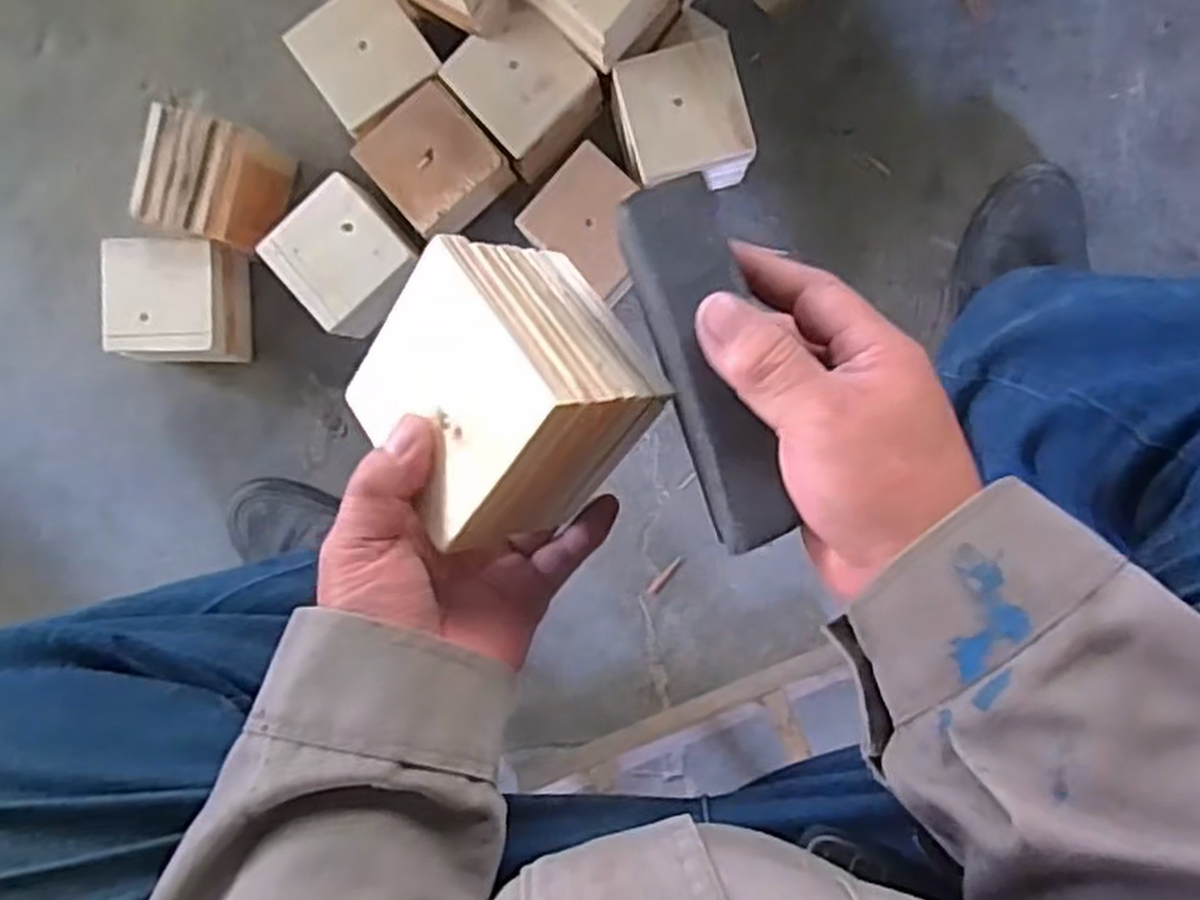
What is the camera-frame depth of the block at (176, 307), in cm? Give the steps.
Edge pixels: (100, 300), (251, 300)
Actual size across the view ≈ 13.0 cm
Apparent size = 251 - 100 = 151 px
Focal length ≈ 880 px
Depth = focal length × actual size / apparent size = 880 × 13.0 / 151 = 75.8 cm
